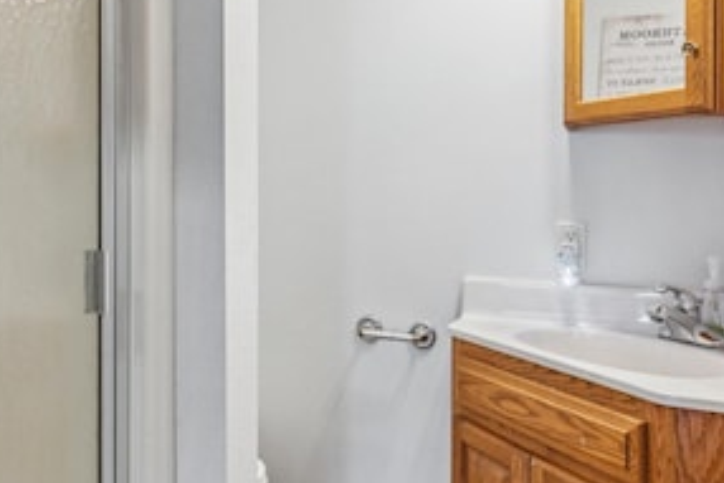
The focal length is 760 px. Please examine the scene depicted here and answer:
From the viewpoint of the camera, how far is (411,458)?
7.32ft

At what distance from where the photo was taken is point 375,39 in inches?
84.9

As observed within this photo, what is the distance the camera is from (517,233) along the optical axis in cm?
210

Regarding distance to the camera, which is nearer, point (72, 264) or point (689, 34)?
point (72, 264)

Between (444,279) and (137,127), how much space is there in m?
1.28

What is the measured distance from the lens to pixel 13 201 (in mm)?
868

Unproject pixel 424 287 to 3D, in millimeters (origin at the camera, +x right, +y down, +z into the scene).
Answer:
(159, 121, 2184)

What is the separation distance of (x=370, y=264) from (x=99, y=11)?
4.44ft

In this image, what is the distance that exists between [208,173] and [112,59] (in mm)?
210

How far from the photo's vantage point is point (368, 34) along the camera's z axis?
2164 millimetres

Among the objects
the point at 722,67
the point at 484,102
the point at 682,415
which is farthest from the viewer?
the point at 484,102

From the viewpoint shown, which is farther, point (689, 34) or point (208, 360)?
point (689, 34)

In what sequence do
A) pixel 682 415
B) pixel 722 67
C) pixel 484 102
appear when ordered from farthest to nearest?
pixel 484 102
pixel 722 67
pixel 682 415

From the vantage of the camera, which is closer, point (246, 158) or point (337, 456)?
point (246, 158)

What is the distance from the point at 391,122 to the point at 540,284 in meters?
0.59

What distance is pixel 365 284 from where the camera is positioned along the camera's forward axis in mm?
2236

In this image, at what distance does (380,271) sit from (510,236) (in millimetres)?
371

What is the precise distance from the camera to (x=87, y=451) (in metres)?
1.02

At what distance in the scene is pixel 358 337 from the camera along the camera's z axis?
2251 millimetres

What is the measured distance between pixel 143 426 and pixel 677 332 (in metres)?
1.27

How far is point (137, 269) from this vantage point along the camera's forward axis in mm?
1040

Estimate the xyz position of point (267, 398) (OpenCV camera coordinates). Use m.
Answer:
(-0.30, 0.48, 2.36)

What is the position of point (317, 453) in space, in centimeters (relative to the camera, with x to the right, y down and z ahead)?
(-15, 63, 233)
